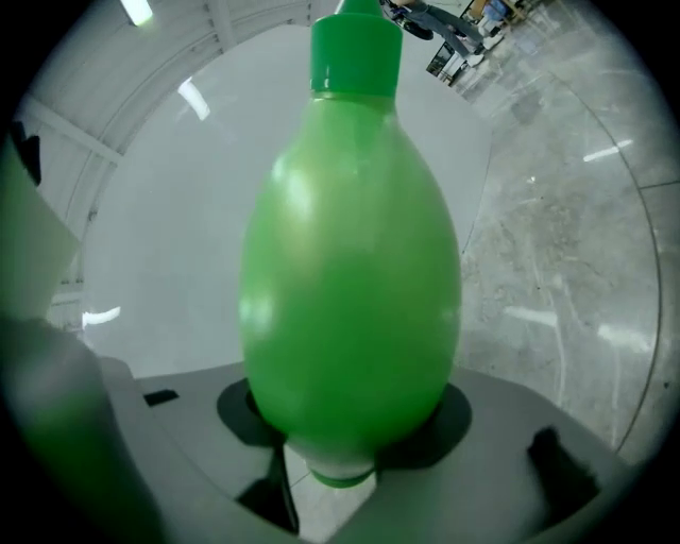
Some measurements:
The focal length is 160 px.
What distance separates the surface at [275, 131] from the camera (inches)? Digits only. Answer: 17
